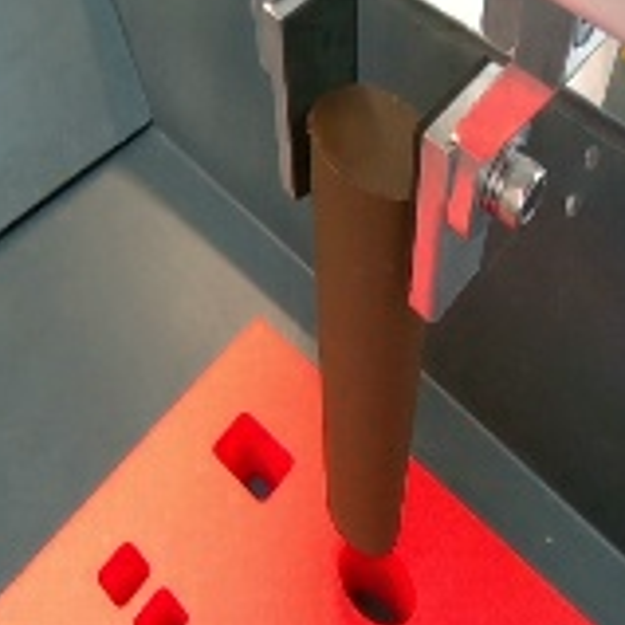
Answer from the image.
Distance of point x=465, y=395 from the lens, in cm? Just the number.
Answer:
36.2
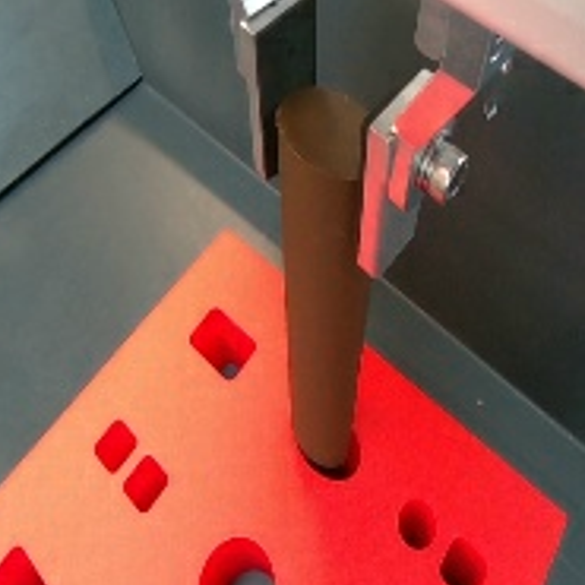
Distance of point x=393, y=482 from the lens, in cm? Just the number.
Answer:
24.2
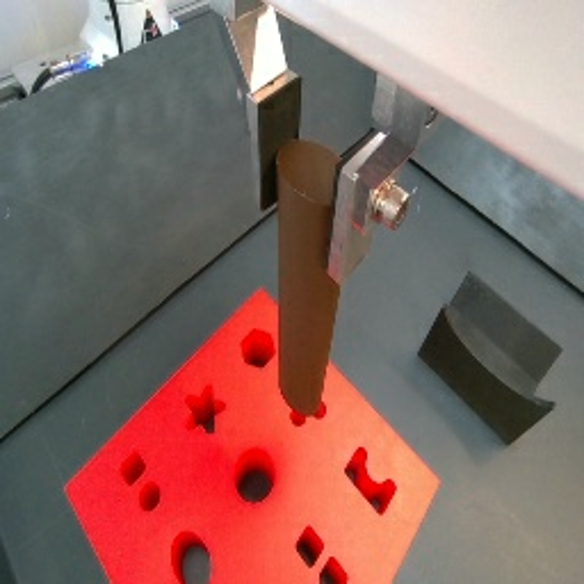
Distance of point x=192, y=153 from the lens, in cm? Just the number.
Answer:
44.6
